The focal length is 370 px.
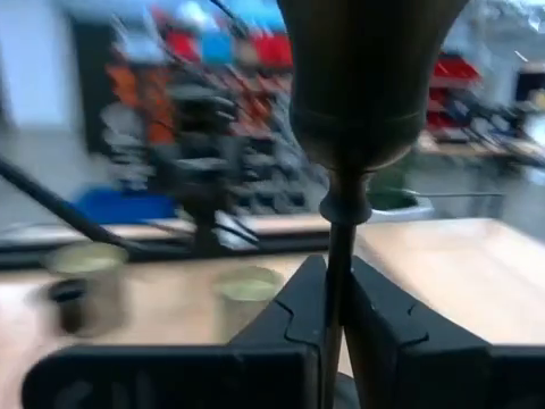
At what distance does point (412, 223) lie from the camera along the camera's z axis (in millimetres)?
430

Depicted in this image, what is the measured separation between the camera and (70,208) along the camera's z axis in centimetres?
59.1

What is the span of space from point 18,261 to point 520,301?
2.215 feet

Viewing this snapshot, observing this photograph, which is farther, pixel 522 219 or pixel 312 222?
pixel 522 219

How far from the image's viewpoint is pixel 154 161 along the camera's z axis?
0.435 metres

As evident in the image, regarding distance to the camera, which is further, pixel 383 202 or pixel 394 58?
pixel 383 202

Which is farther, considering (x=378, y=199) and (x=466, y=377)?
(x=378, y=199)

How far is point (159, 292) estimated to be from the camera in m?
0.549

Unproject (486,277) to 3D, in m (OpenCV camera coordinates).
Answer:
(0.188, 0.064, 0.310)

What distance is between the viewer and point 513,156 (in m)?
2.676

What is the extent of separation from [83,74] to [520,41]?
4732 millimetres

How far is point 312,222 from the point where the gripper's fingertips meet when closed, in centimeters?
68.3

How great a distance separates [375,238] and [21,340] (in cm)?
42.9

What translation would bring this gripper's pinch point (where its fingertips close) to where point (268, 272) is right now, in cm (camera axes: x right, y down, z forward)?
(-2.1, 6.0, 32.4)

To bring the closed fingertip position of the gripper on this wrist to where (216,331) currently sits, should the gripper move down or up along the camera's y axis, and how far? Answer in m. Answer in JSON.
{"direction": "down", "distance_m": 0.140}

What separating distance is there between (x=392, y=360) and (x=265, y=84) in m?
2.355

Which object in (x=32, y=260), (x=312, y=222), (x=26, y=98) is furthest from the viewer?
(x=26, y=98)

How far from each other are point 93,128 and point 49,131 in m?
1.035

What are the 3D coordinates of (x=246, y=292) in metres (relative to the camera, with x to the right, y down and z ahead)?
(-0.026, 0.093, 0.389)

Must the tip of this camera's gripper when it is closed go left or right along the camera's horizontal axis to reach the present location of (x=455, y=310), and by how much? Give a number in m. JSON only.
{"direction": "right", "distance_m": 0.119}

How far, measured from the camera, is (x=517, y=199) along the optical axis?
385.0 cm

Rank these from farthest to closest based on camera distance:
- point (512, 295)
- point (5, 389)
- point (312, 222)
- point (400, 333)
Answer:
point (312, 222), point (5, 389), point (512, 295), point (400, 333)

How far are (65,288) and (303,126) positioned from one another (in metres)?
0.438

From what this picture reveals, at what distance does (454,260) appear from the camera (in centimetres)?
34.2

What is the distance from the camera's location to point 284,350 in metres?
0.035

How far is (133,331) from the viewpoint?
0.464 metres

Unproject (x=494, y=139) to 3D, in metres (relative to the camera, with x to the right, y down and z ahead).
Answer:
(1.772, -0.521, 2.823)
